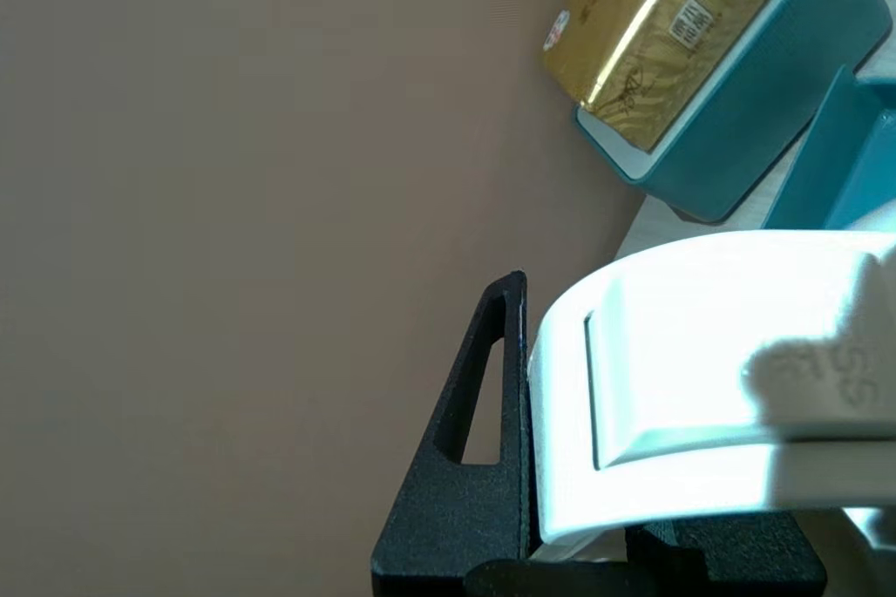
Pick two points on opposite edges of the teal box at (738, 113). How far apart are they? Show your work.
Physical size: about 18.1 cm
Edges: (624, 178), (888, 30)
Size in pixels = sqrt((888 - 624)^2 + (178 - 30)^2) = 303 px
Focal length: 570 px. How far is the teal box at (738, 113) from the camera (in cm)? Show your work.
Distance from the camera = focal length * physical size / size in pixels = 570 * 18.1 / 303 = 34.0 cm
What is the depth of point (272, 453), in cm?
44.3
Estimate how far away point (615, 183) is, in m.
0.48
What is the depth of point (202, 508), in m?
0.44
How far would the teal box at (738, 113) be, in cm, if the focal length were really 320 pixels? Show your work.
Distance from the camera = focal length * physical size / size in pixels = 320 * 18.1 / 303 = 19.1 cm
